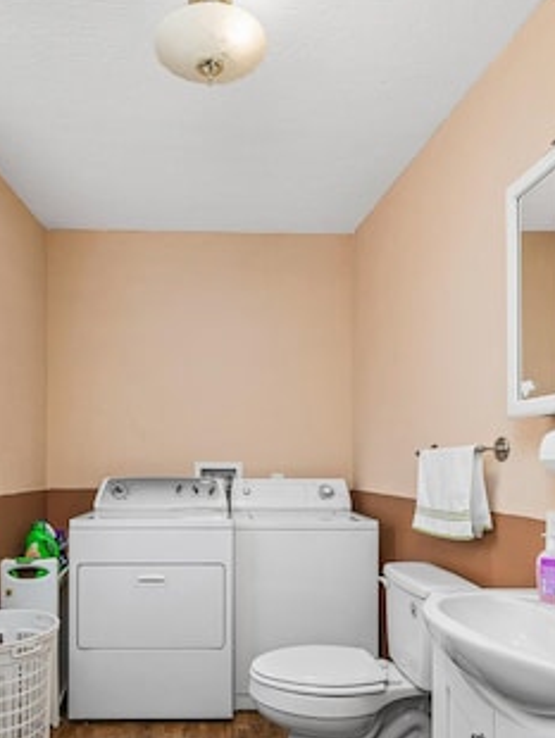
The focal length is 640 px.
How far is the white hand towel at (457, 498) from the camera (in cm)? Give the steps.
Opposite edges: (453, 446), (454, 540)
Actual span ~ 30.0 cm
Span in pixels = sqrt((454 - 453)**2 + (540 - 446)**2) = 94 px
Depth = focal length * actual span / span in pixels = 640 * 30.0 / 94 = 204.3 cm
